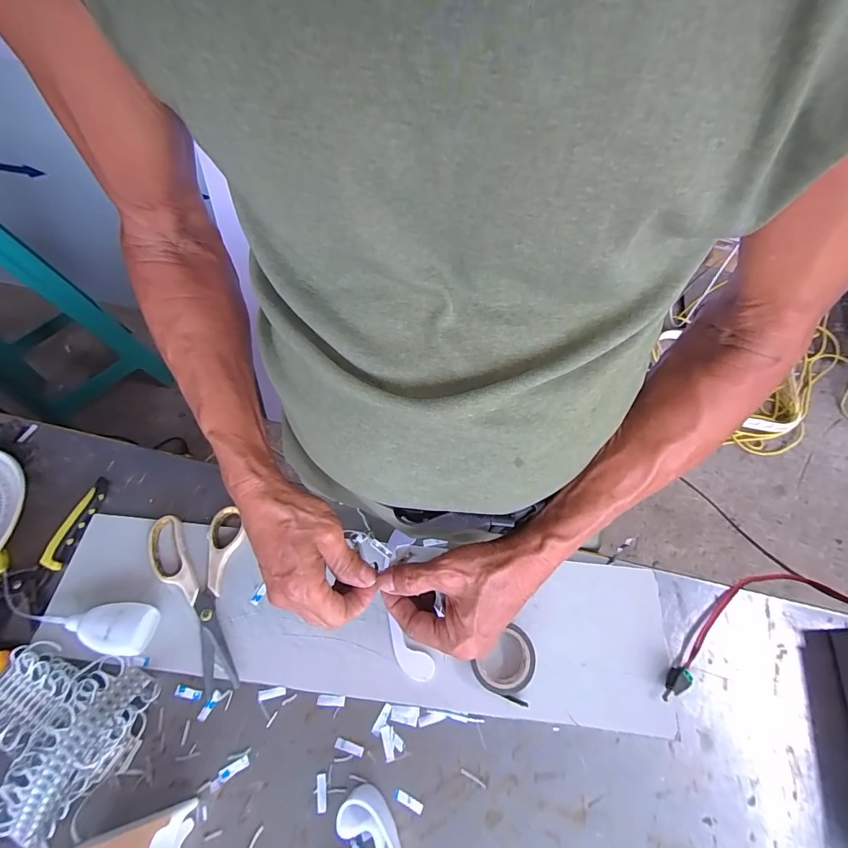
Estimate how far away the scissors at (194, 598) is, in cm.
41.8
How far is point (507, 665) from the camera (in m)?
0.364
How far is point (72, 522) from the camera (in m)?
0.452
